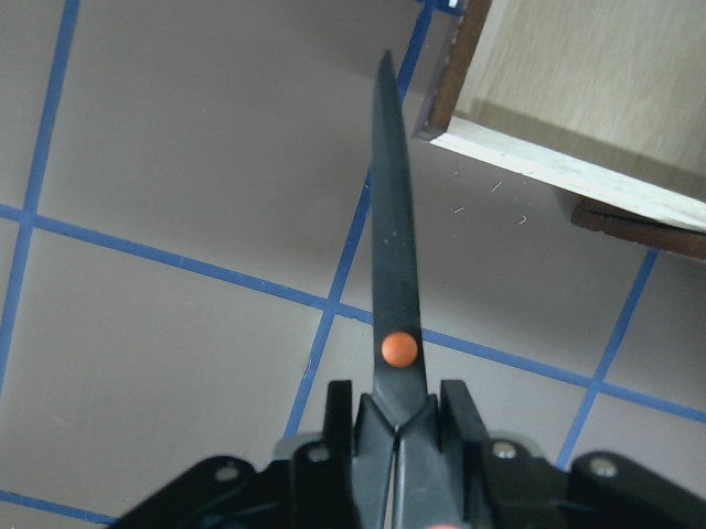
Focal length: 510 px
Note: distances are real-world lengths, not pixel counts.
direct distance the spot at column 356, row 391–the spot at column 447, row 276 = 123 mm
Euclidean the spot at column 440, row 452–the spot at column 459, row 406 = 15 mm
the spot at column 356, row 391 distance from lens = 428 mm
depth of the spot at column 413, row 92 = 390 mm
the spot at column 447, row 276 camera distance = 415 mm
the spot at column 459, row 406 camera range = 141 mm
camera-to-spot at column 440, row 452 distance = 145 mm
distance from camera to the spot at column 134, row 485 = 434 mm
